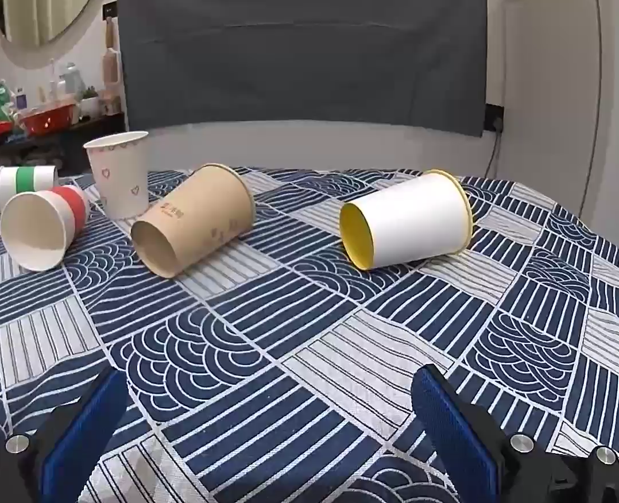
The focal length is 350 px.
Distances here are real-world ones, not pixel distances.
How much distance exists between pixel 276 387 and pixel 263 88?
96.9 centimetres

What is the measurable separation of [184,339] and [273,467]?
0.10m

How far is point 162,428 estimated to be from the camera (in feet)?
0.45

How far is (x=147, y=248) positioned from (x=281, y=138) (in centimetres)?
85.6

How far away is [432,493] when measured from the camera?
0.12 m

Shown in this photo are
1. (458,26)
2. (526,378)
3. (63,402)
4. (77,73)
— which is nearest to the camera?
(63,402)

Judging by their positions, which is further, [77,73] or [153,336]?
[77,73]

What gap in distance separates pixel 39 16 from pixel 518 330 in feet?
5.11

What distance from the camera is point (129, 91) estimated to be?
3.172 feet

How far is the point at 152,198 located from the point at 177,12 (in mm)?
824

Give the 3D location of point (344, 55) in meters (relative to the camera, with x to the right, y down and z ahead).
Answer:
(0.114, -0.559, 0.902)

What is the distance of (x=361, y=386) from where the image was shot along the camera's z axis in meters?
0.17

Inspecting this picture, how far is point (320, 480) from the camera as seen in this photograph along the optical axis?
122mm

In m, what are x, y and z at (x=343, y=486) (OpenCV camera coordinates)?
(0.017, 0.094, 0.120)

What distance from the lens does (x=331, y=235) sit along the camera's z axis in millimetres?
324

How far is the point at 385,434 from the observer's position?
144mm

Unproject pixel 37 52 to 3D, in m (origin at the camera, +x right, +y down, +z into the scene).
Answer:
(-0.968, -0.769, 0.857)

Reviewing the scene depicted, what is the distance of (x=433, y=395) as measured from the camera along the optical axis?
0.10 metres

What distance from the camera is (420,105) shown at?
0.96m

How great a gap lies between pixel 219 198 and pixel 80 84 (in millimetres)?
1110

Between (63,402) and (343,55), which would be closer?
(63,402)

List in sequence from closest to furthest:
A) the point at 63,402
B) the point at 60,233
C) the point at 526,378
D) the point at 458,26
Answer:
the point at 63,402 → the point at 526,378 → the point at 60,233 → the point at 458,26

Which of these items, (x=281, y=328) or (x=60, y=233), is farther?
(x=60, y=233)
